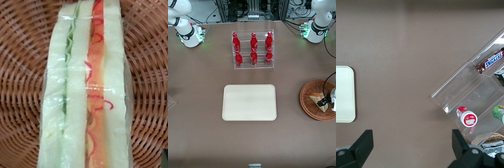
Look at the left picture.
Euclidean point (66, 10)–the sandwich at (86, 101) ... 3.2 inches.
sensor-to-sandwich at (86, 101) distance ... 6.7 inches.
line length point (166, 71) to point (55, 136) ... 4.6 inches.
